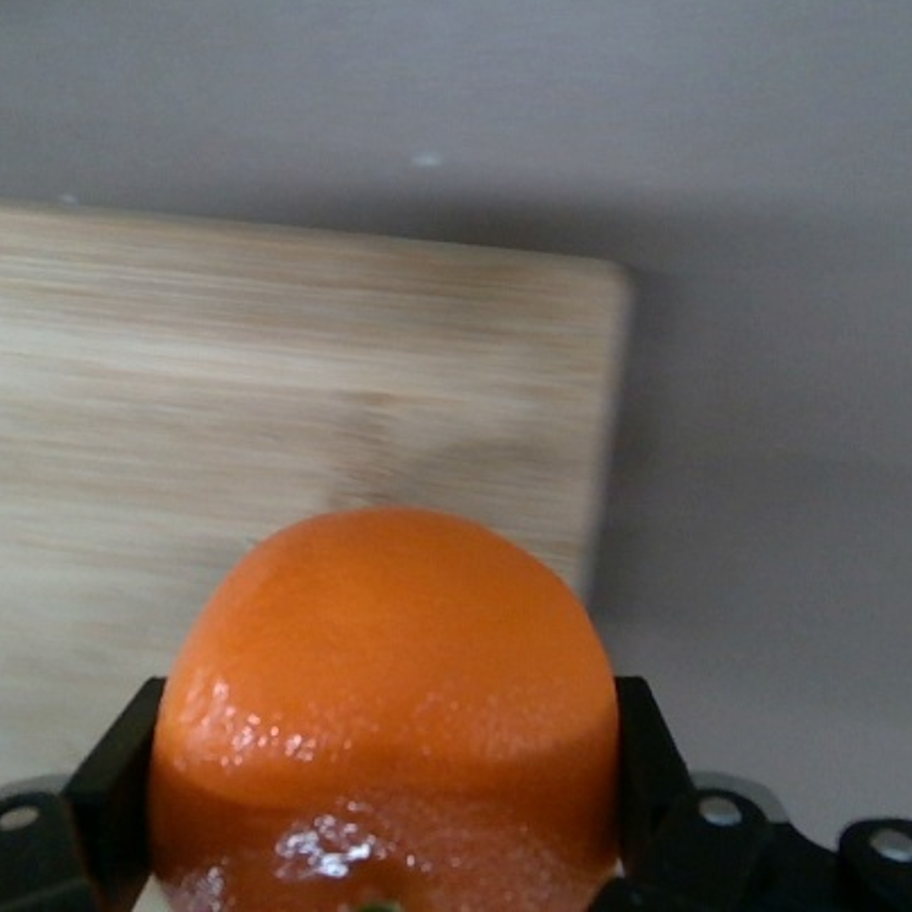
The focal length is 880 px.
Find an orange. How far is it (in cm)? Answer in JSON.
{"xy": [390, 725], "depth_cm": 11.3}
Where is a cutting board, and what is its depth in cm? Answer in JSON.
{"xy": [14, 426], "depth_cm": 21.6}
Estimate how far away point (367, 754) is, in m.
0.112
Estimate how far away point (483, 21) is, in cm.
19.4
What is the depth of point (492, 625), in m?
0.125
